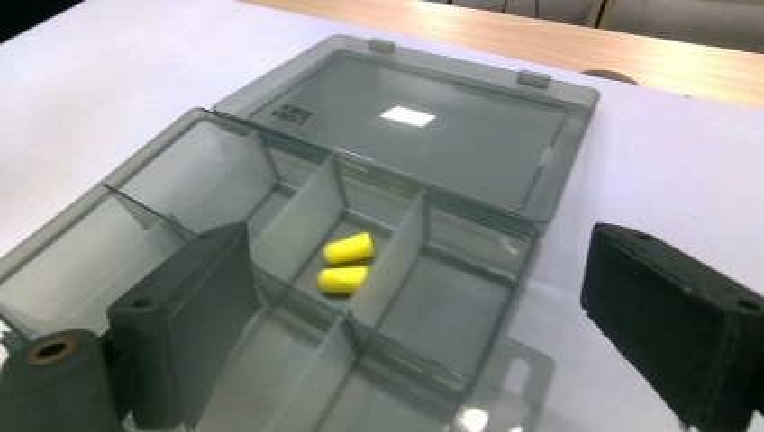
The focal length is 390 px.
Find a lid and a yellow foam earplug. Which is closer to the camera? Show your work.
Lid: at (471, 126), depth ≈ 24.6 cm
Yellow foam earplug: at (352, 247), depth ≈ 18.6 cm
Comparison: 18.6 < 24.6
Answer: yellow foam earplug
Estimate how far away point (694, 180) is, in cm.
20.6
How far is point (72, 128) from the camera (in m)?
0.293
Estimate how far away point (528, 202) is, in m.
0.207
